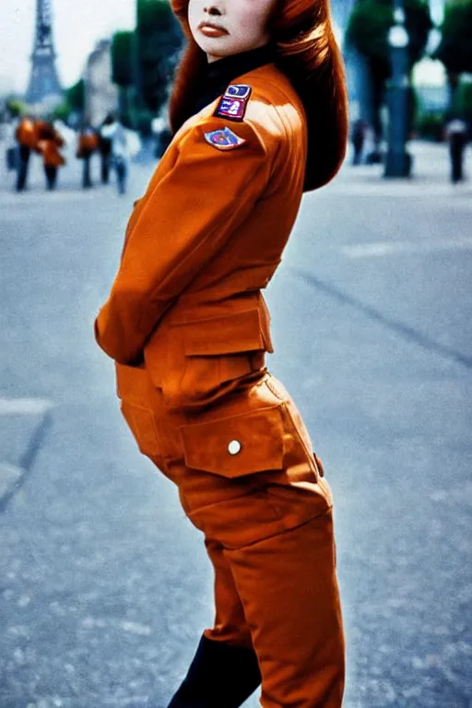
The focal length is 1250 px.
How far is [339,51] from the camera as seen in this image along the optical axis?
2.40 meters

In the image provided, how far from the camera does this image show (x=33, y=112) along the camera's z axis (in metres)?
26.9

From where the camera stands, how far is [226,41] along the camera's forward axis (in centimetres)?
228

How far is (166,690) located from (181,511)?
1450 mm

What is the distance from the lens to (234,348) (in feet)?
7.22

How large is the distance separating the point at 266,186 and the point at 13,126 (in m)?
24.9

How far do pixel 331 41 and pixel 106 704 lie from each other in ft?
5.56

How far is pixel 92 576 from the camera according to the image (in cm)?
392

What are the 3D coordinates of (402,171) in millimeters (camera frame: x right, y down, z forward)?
(3671, -4016, 27656)

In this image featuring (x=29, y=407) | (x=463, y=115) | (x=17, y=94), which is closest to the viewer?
(x=17, y=94)

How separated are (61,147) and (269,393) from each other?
23714 mm

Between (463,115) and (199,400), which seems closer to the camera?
(199,400)

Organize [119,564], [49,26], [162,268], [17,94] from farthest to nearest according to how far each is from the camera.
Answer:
[17,94] → [119,564] → [49,26] → [162,268]

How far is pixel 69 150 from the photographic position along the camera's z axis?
63.0 metres

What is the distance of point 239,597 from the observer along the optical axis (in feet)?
8.19

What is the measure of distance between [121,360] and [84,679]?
1.24 m

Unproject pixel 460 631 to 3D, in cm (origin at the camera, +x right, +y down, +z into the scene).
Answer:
(62, 77, 347)

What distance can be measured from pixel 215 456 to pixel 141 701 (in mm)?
1122

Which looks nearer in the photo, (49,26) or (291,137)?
(291,137)

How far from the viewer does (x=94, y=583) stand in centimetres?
387

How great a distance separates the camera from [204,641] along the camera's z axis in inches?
104

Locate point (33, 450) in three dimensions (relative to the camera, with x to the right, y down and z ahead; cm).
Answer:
(-87, 41, 538)
